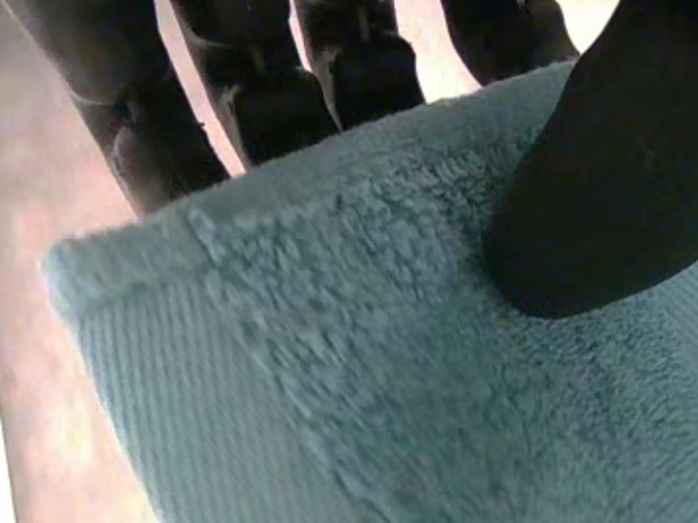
### camera to pixel (x=0, y=454) distance pls
Report lengths in cm. Answer in a sentence.
From where the picture was taken, pixel (x=0, y=454) is about 76.4 centimetres away.

### I'd like the distance from the camera to pixel (x=20, y=52). Report lengths in cm. Answer in a sentence.
Pixel (x=20, y=52) lies at roughly 117.0 centimetres from the camera.

### Measure the straight-line distance from pixel (x=20, y=52) to pixel (x=10, y=74). Report lengths in cm. Answer in a sentence.
As the crow flies, pixel (x=20, y=52) to pixel (x=10, y=74) is 4.3 centimetres.

### please estimate depth for pixel (x=4, y=277)
Report lengths in cm. Answer in a sentence.
The camera is separated from pixel (x=4, y=277) by 92.0 centimetres.

